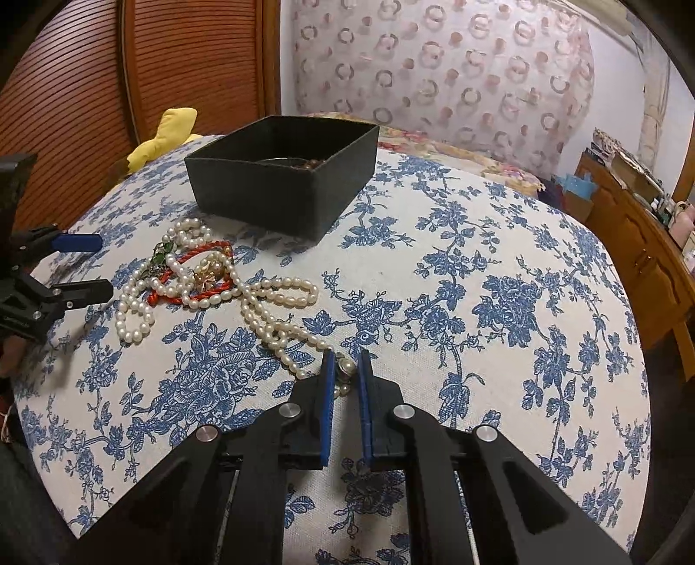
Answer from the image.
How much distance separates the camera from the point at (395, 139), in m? I'd say 1.132 m.
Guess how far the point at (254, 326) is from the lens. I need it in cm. The point at (254, 326) sits about 14.1 cm away.
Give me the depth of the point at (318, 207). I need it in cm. About 16.4 cm from the camera.
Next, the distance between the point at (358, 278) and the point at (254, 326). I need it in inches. They're about 2.7 in apart.
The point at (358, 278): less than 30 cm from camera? yes
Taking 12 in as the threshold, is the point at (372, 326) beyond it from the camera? no
